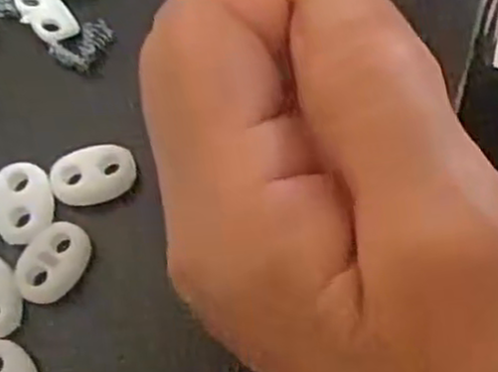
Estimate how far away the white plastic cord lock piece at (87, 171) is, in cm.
19.5
